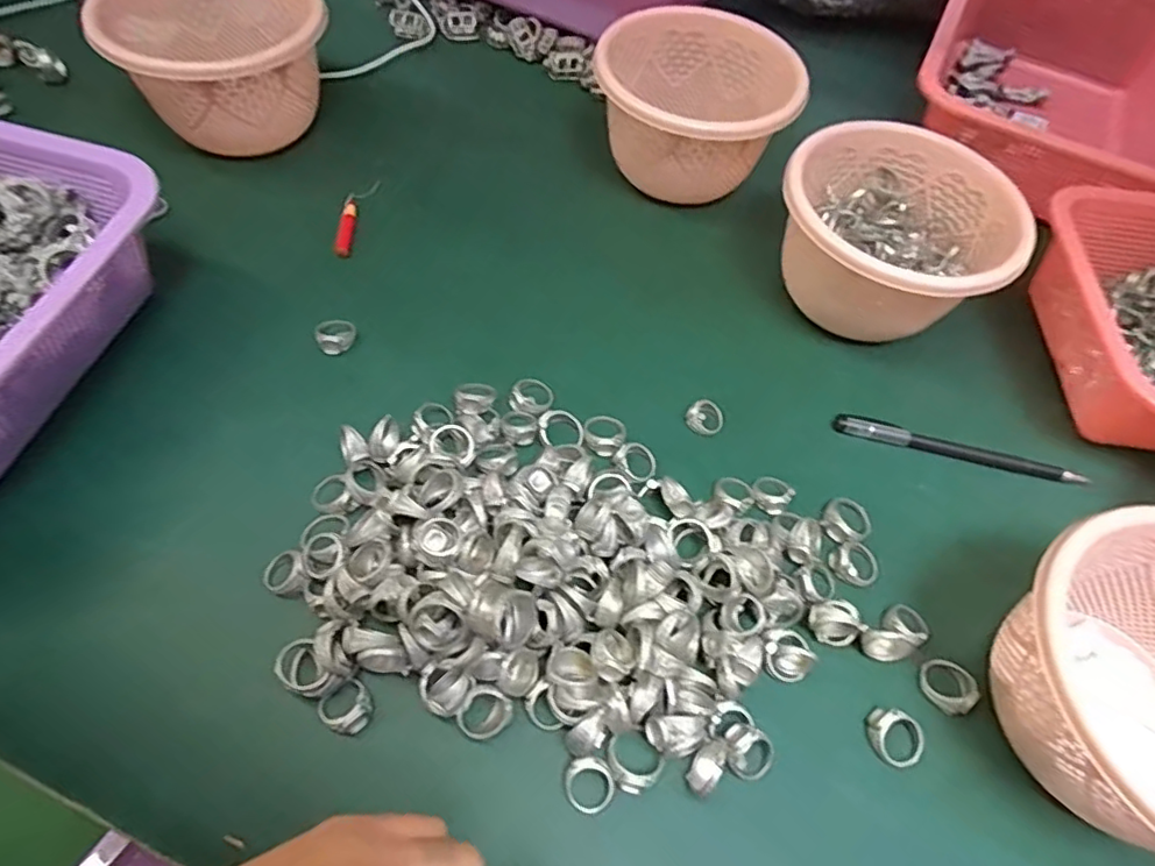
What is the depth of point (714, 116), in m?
0.449
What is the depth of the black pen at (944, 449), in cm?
40.5
